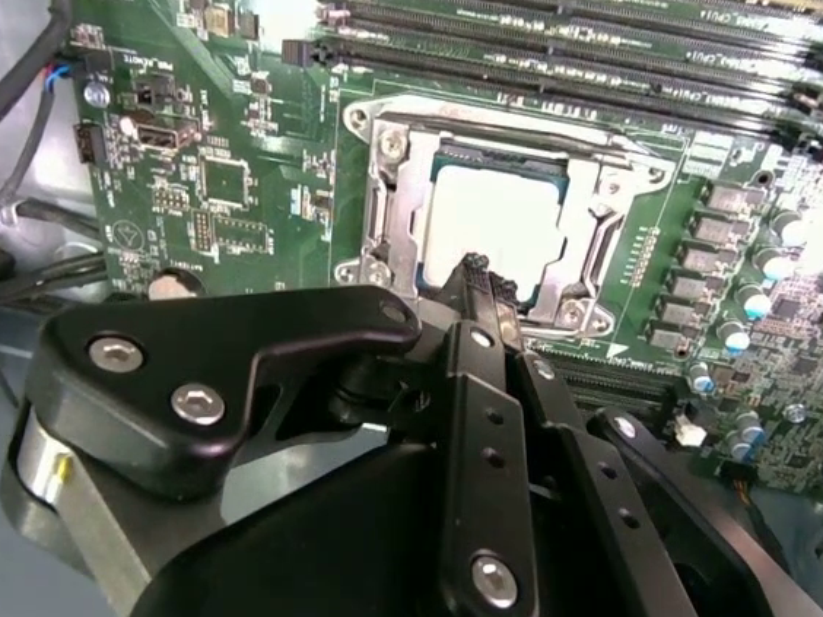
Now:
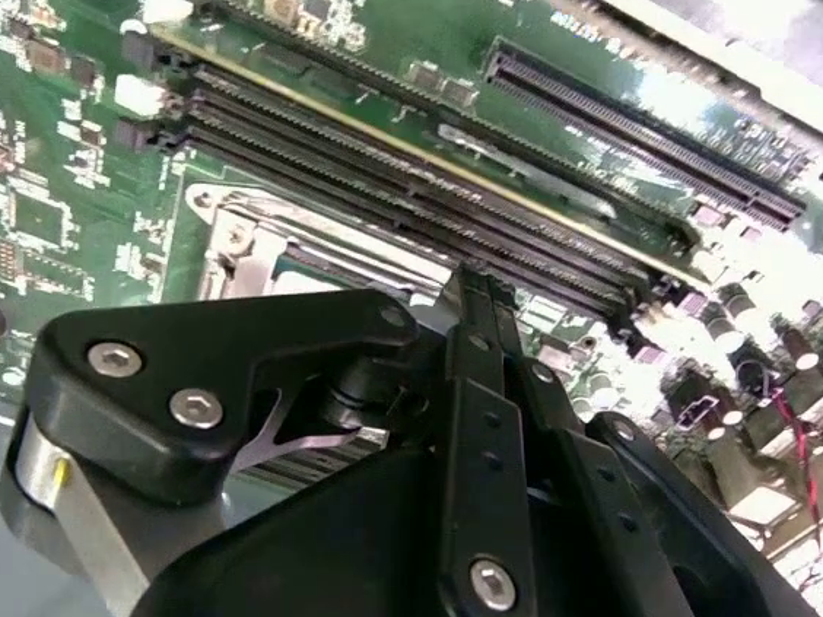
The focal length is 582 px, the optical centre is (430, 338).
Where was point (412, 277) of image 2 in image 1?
[564, 144]
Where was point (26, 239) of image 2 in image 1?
[216, 205]
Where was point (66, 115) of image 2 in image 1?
[238, 72]
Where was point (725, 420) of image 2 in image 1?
out of view
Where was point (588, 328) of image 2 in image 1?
[760, 161]
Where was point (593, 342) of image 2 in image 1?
[767, 177]
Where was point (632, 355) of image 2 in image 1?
[820, 158]
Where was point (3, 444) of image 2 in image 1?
hidden
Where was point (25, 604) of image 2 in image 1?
hidden
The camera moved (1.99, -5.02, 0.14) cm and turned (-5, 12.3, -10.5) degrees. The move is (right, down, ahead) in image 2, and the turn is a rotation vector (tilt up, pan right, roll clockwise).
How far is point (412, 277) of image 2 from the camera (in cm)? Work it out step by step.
In image 1: (564, 144)
Lens distortion: small
With the camera's turn undone = (564, 144) rotated by (5, -12.3, 10.5) degrees = (477, 110)
Disparity in y = 110 − 277 = -167 px
Pixels from centre = 110 − 338 = -228 px
Depth = (focal length × move down − pixels from centre × move ahead) / disparity = (582 × (-5.02) − (-228) × 0.14) / (-167) = (-2921.64 − (-31.92)) / (-167) = -2889.72 / (-167) = 17.3 cm
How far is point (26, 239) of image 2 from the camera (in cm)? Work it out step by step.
In image 1: (216, 205)
Lens distortion: small
With the camera's turn undone = (216, 205) rotated by (5, -12.3, 10.5) degrees = (89, 78)
Disparity in y = 78 − 239 = -161 px
Pixels from centre = 78 − 338 = -260 px
Depth = (focal length × move down − pixels from centre × move ahead) / disparity = (582 × (-5.02) − (-260) × 0.14) / (-161) = (-2921.64 − (-36.4)) / (-161) = -2885.24 / (-161) = 17.9 cm
